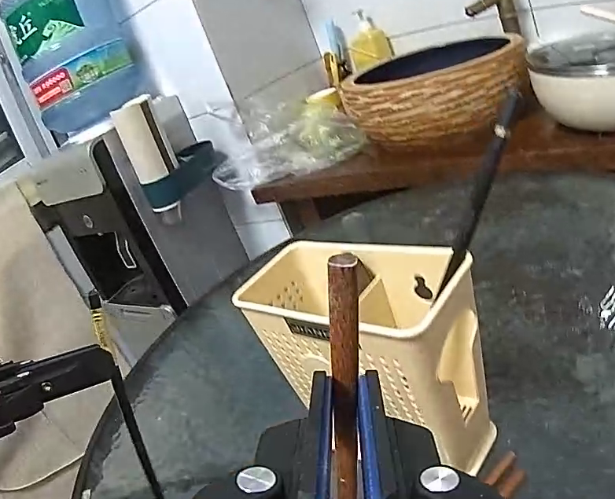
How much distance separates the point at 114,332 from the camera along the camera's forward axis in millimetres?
1298

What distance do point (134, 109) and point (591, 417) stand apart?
901mm

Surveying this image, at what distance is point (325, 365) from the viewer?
0.940 ft

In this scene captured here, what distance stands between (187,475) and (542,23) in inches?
44.54

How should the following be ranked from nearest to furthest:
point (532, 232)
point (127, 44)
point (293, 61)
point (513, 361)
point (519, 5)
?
point (513, 361)
point (532, 232)
point (519, 5)
point (127, 44)
point (293, 61)

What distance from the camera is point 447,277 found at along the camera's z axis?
260 millimetres

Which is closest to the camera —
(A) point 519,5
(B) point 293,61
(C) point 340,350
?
(C) point 340,350

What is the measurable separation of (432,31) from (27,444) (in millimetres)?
1485

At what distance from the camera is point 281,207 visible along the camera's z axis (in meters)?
1.128

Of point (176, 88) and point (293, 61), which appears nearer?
point (176, 88)

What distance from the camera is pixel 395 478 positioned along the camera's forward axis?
8.0cm

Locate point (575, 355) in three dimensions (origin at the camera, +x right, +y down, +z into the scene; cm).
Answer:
(21.9, 8.7, 34.8)

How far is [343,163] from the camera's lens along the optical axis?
97.4 cm

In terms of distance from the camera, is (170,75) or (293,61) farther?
(293,61)

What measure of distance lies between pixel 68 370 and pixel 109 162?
81.3 centimetres

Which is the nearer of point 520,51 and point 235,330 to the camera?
point 235,330

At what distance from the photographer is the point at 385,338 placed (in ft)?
0.763

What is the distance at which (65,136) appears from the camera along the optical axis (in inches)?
46.07

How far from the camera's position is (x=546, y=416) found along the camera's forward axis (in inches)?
12.31

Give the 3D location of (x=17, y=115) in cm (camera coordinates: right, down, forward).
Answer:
(-78.0, -35.9, 109.4)

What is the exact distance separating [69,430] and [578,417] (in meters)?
1.244

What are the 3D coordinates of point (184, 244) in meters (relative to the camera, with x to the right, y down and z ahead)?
(-0.288, -0.012, 1.108)

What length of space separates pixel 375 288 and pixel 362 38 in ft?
3.282
